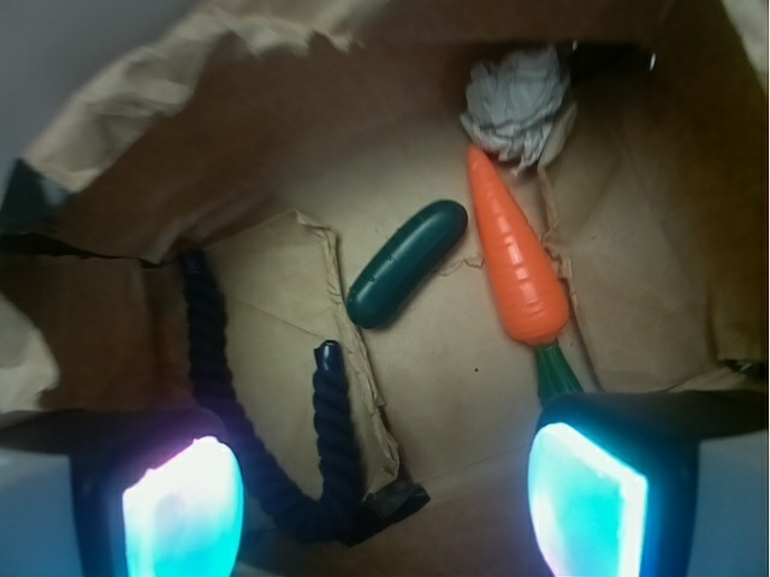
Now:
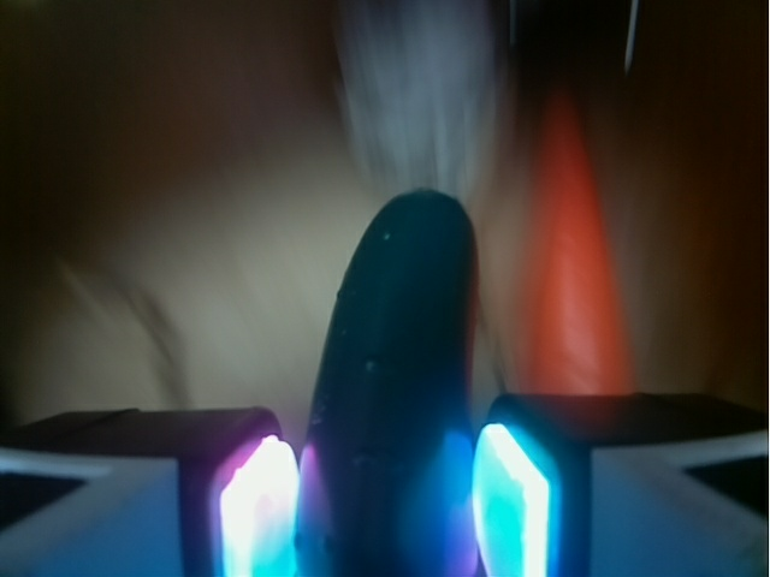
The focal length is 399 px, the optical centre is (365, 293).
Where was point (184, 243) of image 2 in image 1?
[374, 173]
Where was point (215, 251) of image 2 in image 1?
[396, 178]
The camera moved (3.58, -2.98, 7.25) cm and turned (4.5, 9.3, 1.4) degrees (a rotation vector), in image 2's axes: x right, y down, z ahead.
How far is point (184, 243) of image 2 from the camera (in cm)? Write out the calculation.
Same point in image 1: (374, 173)
Lens distortion: small
Without the rotation = (374, 173) rotated by (-4.5, -9.3, -1.4) degrees = (307, 206)
Parallax in x = 307 - 184 = 123 px
Pixels from centre = 307 - 365 = -58 px
Depth = (focal length · move right - pixels from centre · move ahead) / parallax = (399 · 3.58 - (-58) · 7.25) / 123 = (1428.42 - (-420.5)) / 123 = 1848.92 / 123 = 15.0 cm
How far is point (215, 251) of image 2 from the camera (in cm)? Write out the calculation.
Same point in image 1: (396, 178)
Lens distortion: small
Without the rotation = (396, 178) rotated by (-4.5, -9.3, -1.4) degrees = (329, 211)
Parallax in x = 329 - 215 = 114 px
Pixels from centre = 329 - 365 = -36 px
Depth = (focal length · move right - pixels from centre · move ahead) / parallax = (399 · 3.58 - (-36) · 7.25) / 114 = (1428.42 - (-261)) / 114 = 1689.42 / 114 = 14.8 cm
